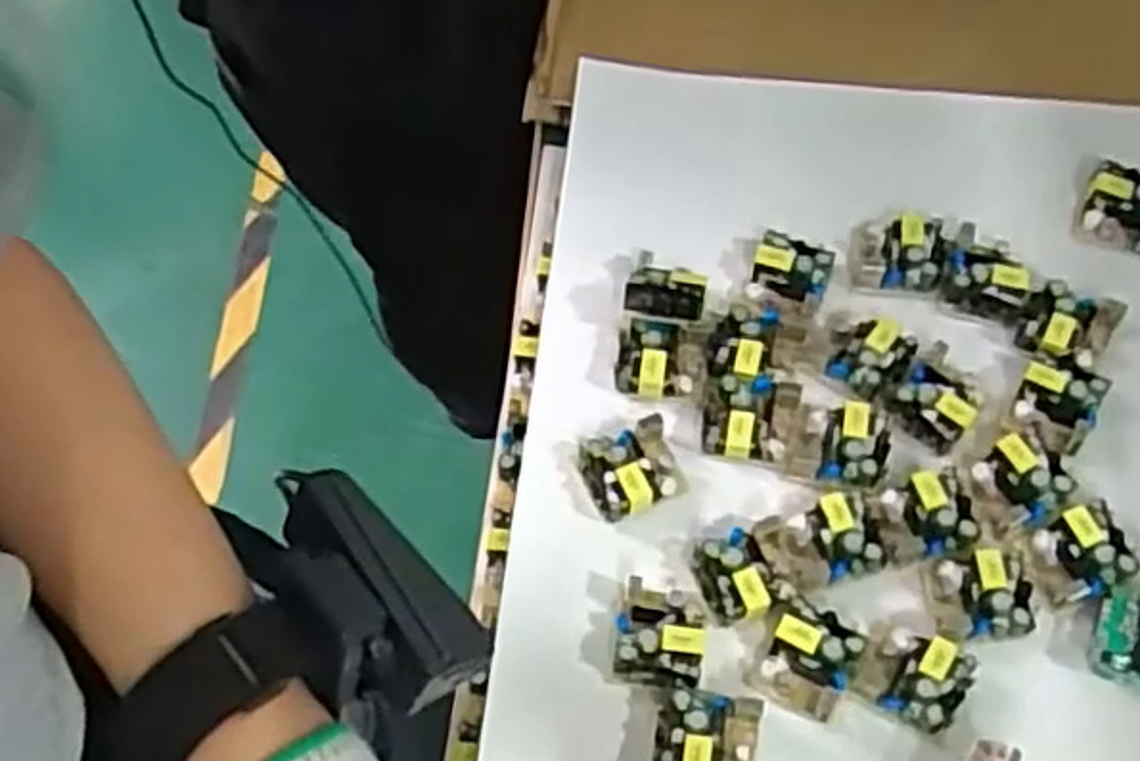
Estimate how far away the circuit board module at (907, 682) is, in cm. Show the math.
Edge pixels: (864, 653), (966, 700)
Actual size ≈ 4.2 cm
Size in the image = √((966 − 864)² + (700 − 653)²) = 112 px
Focal length ≈ 1150 px
Depth = focal length × actual size ÷ size in the image = 1150 × 4.2 ÷ 112 = 43.1 cm
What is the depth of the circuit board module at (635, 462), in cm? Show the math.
Edge pixels: (584, 486), (672, 456)
Actual size ≈ 3.8 cm
Size in the image = √((672 − 584)² + (486 − 456)²) = 93 px
Depth = focal length × actual size ÷ size in the image = 1150 × 3.8 ÷ 93 = 47.0 cm
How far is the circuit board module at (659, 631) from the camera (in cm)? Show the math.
Edge pixels: (642, 579), (642, 684)
Actual size ≈ 4.0 cm
Size in the image = 684 − 579 = 105 px
Depth = focal length × actual size ÷ size in the image = 1150 × 4.0 ÷ 105 = 43.8 cm
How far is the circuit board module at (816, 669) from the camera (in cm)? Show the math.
Edge pixels: (824, 611), (786, 709)
Actual size ≈ 4.0 cm
Size in the image = √((824 − 786)² + (709 − 611)²) = 105 px
Depth = focal length × actual size ÷ size in the image = 1150 × 4.0 ÷ 105 = 43.8 cm
